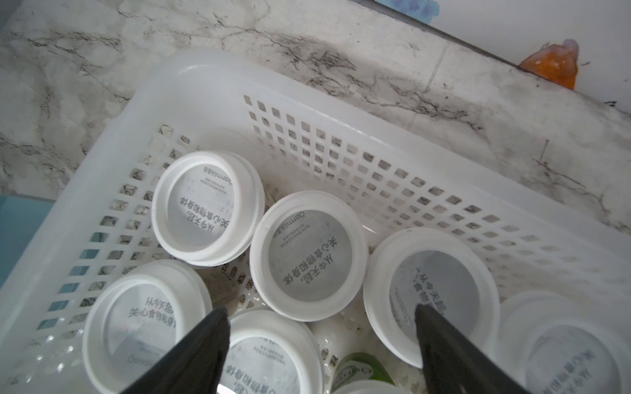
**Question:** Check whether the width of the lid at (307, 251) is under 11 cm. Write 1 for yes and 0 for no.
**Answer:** 1

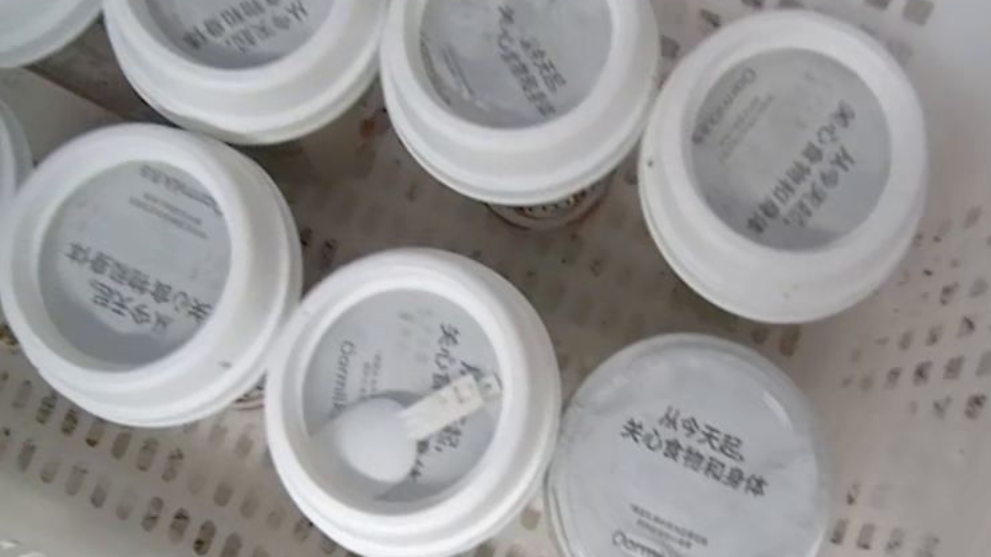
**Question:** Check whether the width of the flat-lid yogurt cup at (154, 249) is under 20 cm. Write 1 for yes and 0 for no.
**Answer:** 1

